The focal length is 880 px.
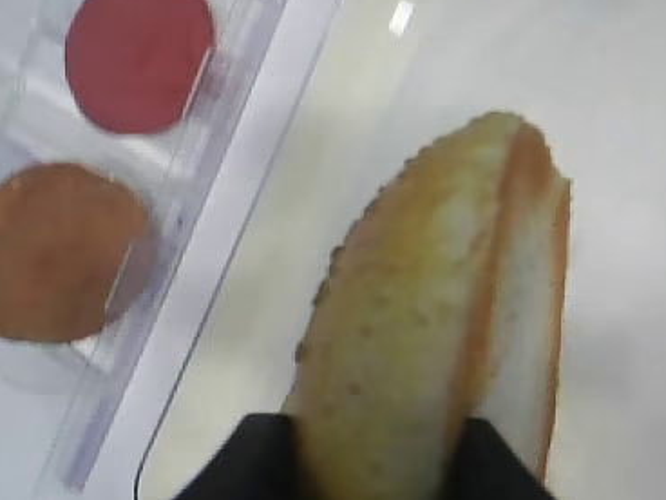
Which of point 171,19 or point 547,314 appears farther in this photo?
point 171,19

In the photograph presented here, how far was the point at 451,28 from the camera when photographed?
14.79 inches

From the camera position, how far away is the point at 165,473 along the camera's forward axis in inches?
16.83

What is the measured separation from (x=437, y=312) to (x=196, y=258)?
0.35 m

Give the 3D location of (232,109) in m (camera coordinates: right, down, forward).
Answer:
(-0.050, -0.069, 0.444)

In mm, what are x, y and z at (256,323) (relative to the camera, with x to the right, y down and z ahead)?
(-36, 34, 415)

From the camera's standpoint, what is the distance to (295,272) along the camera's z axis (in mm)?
409

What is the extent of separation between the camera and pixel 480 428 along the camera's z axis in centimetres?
11.1

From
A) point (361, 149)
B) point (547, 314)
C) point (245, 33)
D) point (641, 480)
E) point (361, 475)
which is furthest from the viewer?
point (245, 33)

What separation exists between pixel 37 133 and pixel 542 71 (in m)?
0.31

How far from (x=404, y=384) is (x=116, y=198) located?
0.34 meters

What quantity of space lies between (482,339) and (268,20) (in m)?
0.34

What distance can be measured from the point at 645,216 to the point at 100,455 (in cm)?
31.3

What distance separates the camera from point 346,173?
399 millimetres

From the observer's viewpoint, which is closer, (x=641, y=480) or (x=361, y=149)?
(x=641, y=480)

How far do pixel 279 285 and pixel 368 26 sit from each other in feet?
0.41

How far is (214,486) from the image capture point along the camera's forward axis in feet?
0.31

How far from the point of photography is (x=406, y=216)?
0.12 meters

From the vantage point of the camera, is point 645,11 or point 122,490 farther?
point 122,490

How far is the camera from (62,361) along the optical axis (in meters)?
0.50

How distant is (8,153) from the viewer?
0.55m

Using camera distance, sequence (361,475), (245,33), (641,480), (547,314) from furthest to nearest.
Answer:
(245,33) > (641,480) > (547,314) > (361,475)

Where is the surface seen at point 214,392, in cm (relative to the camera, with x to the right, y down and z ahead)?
(-5.6, 6.7, 41.8)
